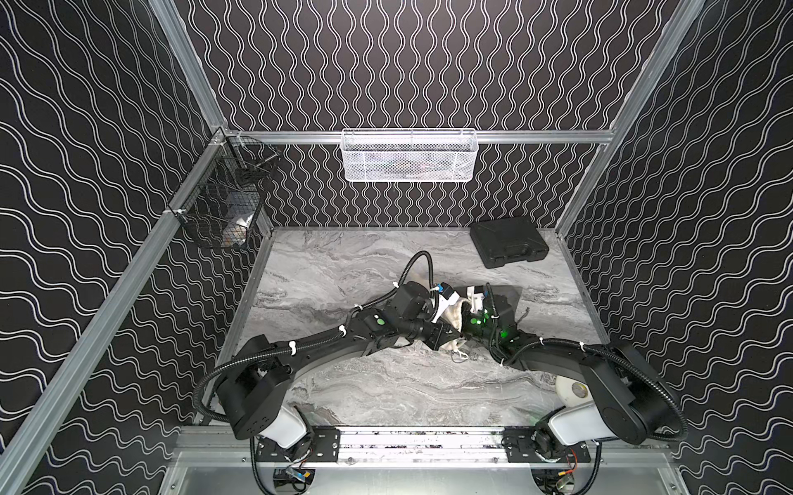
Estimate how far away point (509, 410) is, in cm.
81.7
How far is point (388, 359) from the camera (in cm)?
90.2
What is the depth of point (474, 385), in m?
0.85
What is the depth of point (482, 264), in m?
1.12
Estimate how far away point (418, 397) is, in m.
0.84
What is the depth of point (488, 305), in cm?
71.4
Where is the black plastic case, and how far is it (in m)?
(497, 242), 1.107 m
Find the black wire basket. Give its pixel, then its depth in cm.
(235, 166), 97.9 cm
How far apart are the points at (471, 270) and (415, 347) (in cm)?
36.7
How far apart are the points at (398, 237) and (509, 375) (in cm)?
62.1
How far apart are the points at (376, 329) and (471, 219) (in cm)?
79.3
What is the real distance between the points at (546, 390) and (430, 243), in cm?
61.5
